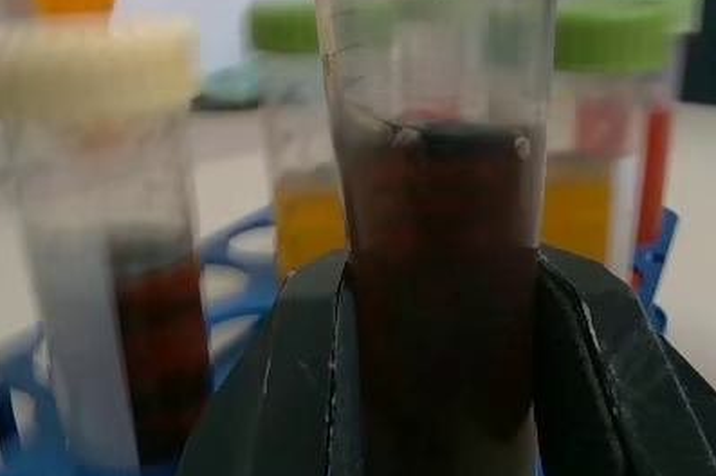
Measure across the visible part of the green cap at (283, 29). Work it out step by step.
Physical size ≈ 1.2 cm
Endpoints: (283, 0), (283, 53)
Apparent size = 53 - 0 = 53 px
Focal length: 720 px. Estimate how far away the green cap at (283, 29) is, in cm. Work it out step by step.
Distance = focal length × physical size / apparent size = 720 × 1.2 / 53 = 16.3 cm
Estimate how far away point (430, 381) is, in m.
0.082
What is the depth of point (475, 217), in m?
0.076
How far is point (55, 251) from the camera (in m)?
0.115
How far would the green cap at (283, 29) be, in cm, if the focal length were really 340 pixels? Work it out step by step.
Distance = focal length × physical size / apparent size = 340 × 1.2 / 53 = 7.7 cm
